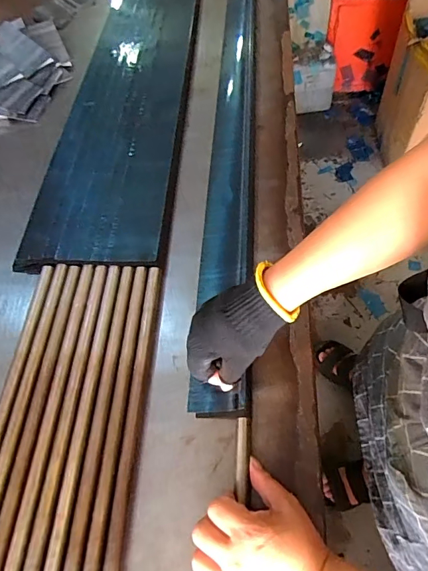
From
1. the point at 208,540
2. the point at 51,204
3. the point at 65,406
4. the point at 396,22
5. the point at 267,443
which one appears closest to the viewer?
the point at 208,540

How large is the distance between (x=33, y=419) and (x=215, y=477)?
20.7cm

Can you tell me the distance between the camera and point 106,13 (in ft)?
2.898

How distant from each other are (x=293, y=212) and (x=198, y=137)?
22.9 centimetres

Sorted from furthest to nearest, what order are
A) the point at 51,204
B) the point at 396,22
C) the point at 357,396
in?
the point at 396,22 → the point at 357,396 → the point at 51,204

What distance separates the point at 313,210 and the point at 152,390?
121.5cm

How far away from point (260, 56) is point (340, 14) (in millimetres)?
1089

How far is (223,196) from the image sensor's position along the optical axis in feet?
1.912

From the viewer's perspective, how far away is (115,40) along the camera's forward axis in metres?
0.829

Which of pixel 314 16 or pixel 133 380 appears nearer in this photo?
pixel 133 380

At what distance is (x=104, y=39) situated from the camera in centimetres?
83.1

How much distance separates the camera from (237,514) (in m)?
0.349

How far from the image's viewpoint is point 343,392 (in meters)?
1.204

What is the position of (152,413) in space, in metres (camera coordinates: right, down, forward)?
(-0.062, 0.139, 0.450)

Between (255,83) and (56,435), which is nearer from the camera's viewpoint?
(56,435)

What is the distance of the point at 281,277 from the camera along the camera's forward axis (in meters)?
0.371

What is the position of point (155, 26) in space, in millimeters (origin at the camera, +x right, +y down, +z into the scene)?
(-112, -533, 815)

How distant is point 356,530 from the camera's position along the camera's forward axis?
3.248 feet

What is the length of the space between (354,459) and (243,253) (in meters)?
0.839

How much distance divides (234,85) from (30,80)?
0.365m

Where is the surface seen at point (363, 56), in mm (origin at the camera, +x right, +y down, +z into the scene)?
(670, -1012, 1641)

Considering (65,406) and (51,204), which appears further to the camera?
(51,204)

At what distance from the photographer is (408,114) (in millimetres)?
1248
